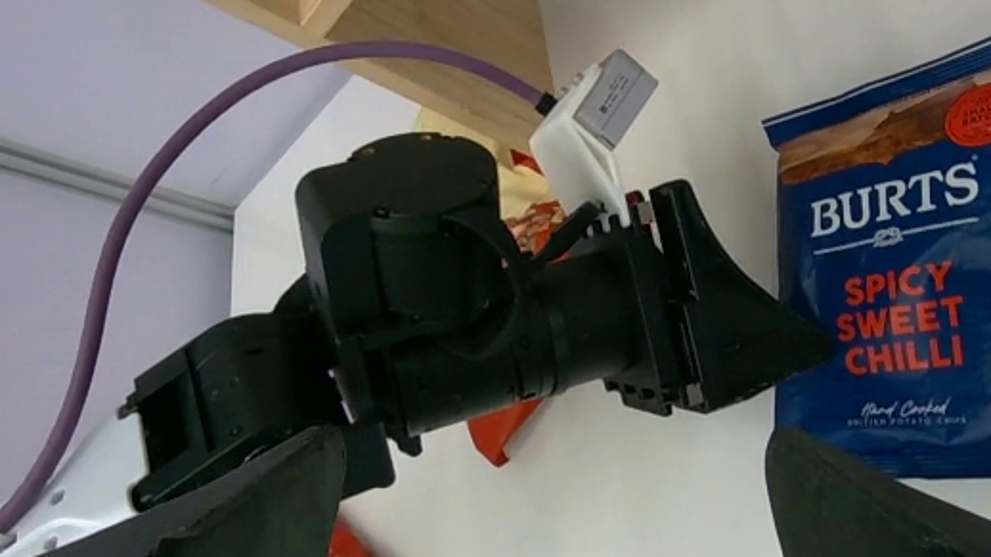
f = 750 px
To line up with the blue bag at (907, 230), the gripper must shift right.
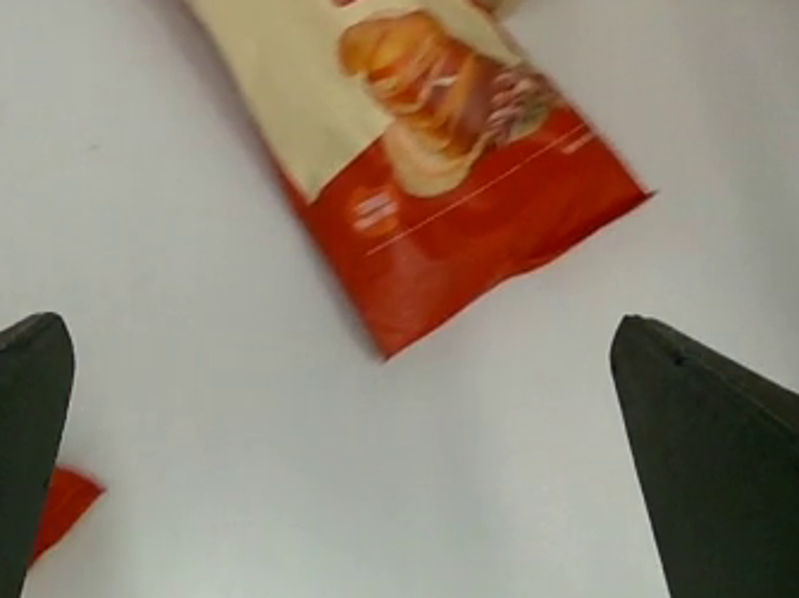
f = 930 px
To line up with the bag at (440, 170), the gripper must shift right.
